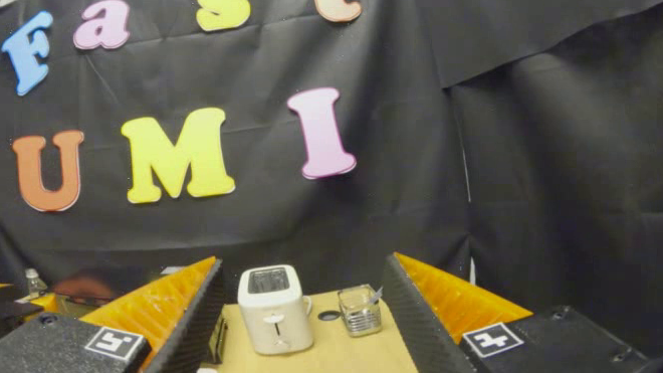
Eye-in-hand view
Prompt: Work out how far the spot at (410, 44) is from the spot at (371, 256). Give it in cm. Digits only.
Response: 82.0

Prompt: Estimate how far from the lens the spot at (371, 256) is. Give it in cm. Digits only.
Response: 100.5

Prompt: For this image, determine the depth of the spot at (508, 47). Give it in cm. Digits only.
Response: 67.3

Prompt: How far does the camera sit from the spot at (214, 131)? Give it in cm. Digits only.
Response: 94.7

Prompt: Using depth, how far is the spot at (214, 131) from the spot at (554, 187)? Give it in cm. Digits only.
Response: 97.9

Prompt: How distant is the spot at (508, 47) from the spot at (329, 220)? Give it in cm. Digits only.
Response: 75.8

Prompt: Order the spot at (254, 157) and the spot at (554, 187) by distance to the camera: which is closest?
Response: spot at (554, 187)

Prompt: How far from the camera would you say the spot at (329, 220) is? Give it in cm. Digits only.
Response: 98.9

